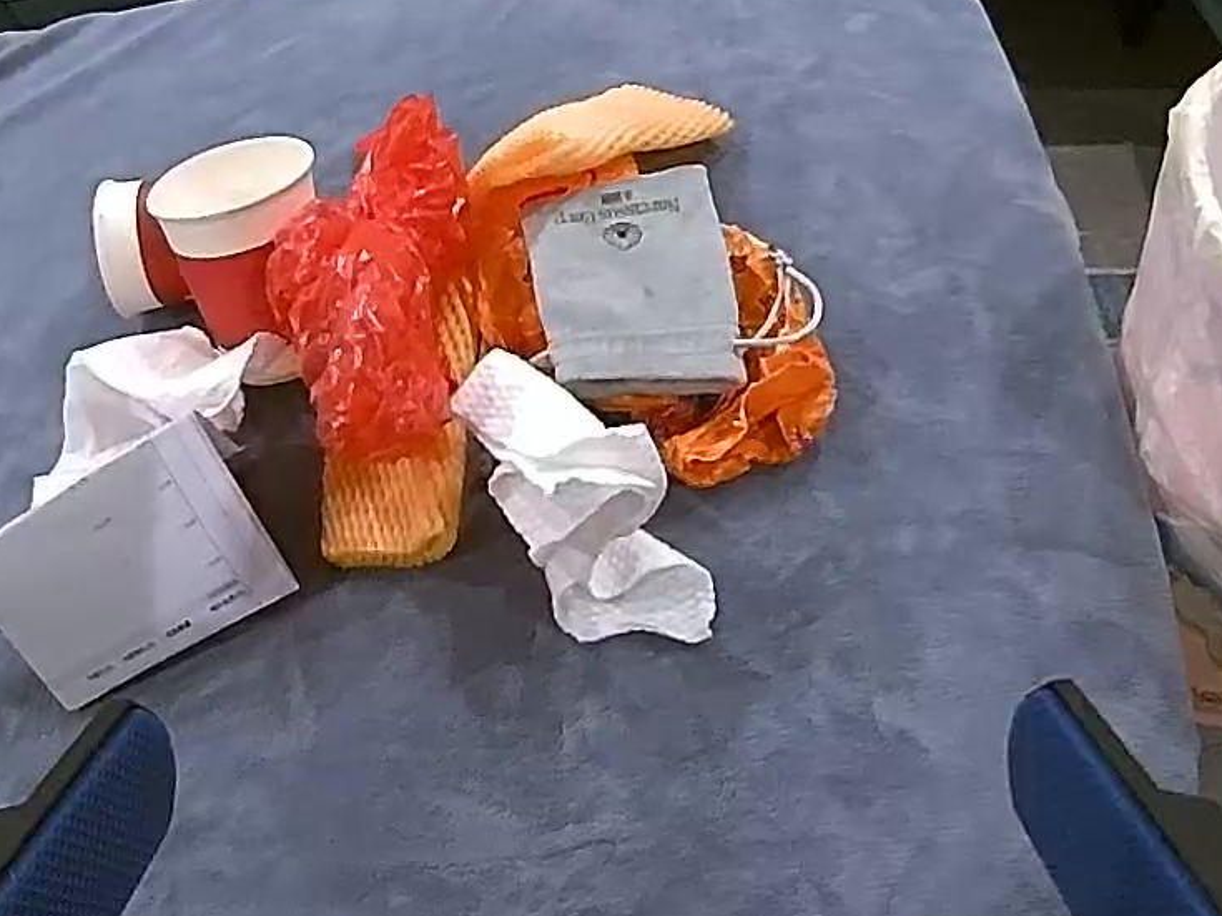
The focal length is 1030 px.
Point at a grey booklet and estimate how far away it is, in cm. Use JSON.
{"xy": [629, 260], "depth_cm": 38.7}
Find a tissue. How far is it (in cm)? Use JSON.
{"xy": [574, 484], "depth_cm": 30.3}
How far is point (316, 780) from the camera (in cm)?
32.5
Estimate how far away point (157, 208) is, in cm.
37.8
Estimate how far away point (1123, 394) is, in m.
0.376
